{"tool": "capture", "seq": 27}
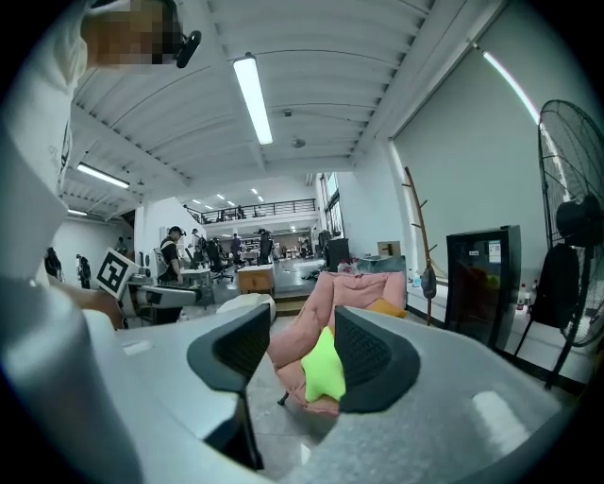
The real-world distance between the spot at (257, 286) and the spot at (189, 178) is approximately 3.02 meters.
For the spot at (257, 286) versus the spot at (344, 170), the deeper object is the spot at (344, 170).
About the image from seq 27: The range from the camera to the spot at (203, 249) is 3.49 meters.
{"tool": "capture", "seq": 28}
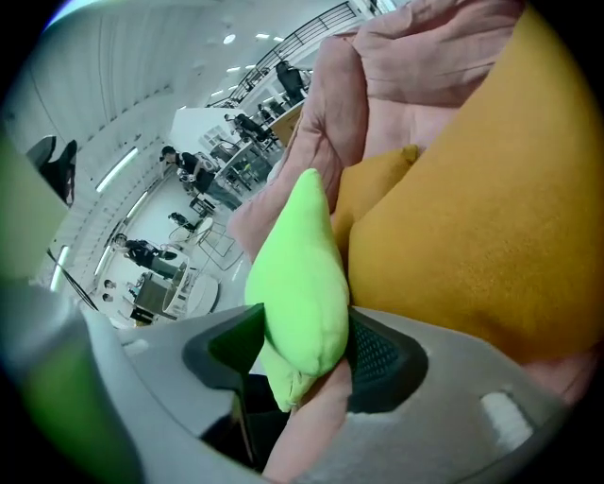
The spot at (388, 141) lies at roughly 0.26 meters from the camera.
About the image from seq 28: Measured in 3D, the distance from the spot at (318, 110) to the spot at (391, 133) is 0.20 meters.
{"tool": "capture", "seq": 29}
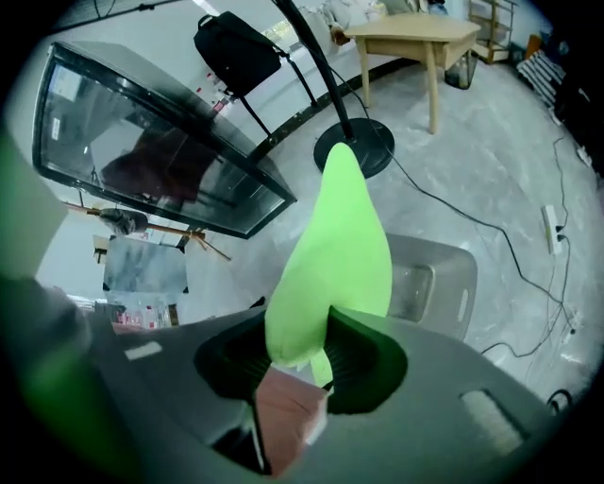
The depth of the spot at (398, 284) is 0.46 meters.
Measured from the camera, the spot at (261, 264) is 0.77 meters away.
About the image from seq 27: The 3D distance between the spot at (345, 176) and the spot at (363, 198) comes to 1.13 meters.
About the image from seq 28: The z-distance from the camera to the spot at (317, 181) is 0.18 meters.
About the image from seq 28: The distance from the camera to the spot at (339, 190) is 0.35 meters.
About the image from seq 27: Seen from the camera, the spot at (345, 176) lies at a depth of 3.51 meters.
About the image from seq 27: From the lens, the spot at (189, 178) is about 2.77 meters away.
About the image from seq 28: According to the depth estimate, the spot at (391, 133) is 0.24 meters from the camera.
